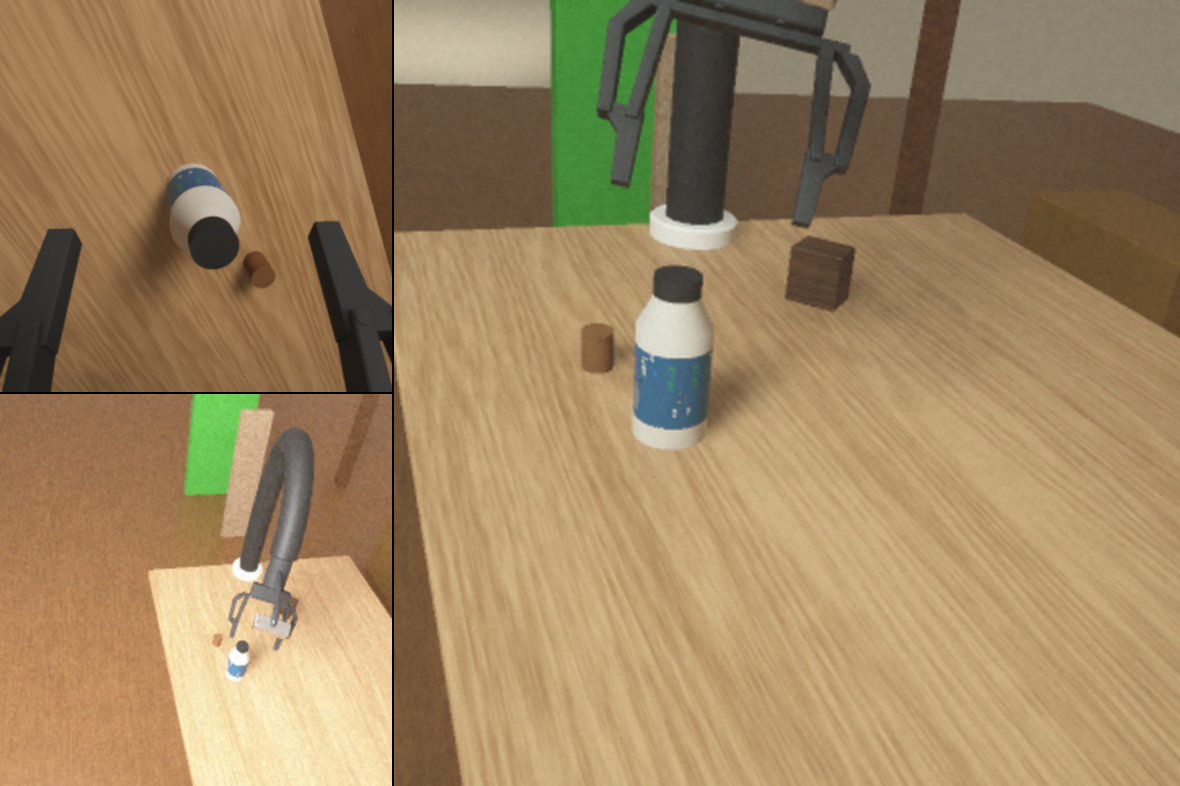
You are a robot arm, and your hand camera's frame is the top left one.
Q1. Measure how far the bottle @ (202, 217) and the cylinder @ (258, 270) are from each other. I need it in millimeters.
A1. 124 mm

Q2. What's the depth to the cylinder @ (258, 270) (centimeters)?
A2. 30.5 cm

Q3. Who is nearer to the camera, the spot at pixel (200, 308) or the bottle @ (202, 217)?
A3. The bottle @ (202, 217)

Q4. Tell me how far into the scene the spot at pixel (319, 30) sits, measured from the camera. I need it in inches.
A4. 10.7 in

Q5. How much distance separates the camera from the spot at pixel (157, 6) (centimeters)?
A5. 25.1 cm

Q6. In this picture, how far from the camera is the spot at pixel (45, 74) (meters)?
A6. 0.257 m

